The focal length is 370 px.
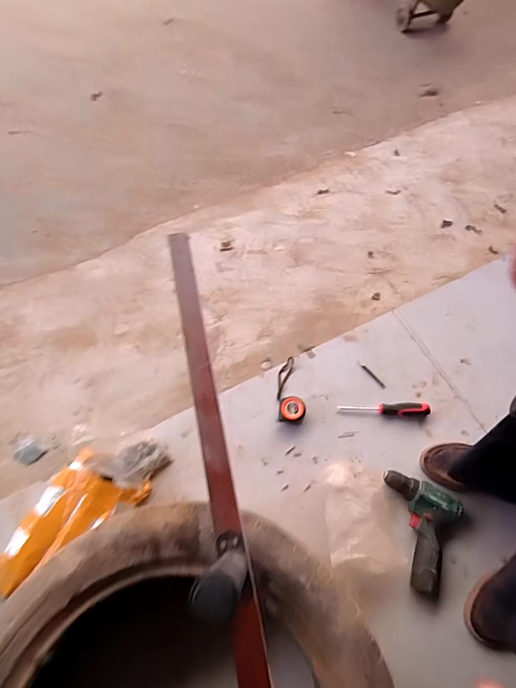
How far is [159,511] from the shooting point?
0.588 meters

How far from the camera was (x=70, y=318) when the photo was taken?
1.156m

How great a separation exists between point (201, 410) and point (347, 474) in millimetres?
375

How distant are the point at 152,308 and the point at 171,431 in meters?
0.440

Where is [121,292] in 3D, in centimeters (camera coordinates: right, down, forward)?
(-43.6, -16.6, 118.5)

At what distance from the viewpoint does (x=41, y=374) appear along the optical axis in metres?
1.061

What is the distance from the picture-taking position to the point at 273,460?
82.3 centimetres

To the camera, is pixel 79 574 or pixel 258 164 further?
pixel 258 164

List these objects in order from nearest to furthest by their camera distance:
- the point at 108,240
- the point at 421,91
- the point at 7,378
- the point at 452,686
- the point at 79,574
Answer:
1. the point at 79,574
2. the point at 452,686
3. the point at 7,378
4. the point at 108,240
5. the point at 421,91

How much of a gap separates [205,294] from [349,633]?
0.898 m

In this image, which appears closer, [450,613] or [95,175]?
[450,613]

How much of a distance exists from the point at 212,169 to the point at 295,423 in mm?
1123

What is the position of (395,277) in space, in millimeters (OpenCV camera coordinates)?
(431, -210, 1164)

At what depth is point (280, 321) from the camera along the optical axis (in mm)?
1101

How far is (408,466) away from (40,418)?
0.941 meters

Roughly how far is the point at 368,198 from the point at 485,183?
0.422 meters

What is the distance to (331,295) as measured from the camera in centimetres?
115.0

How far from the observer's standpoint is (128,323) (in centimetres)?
112.2

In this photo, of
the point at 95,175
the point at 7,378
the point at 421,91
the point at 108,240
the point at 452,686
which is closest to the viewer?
the point at 452,686

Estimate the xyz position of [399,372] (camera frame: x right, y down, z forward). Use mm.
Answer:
(345, 70, 907)

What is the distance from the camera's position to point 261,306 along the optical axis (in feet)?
3.764

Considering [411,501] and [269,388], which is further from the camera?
[269,388]

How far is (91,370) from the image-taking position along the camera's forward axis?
1.052 meters
